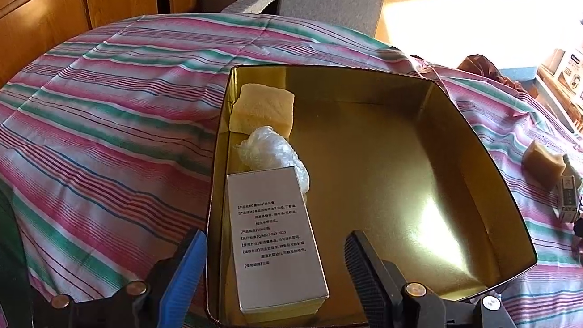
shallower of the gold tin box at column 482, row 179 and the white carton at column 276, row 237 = white carton
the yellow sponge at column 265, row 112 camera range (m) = 0.278
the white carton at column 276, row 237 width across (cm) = 5.0
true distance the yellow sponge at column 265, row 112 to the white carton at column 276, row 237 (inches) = 6.0
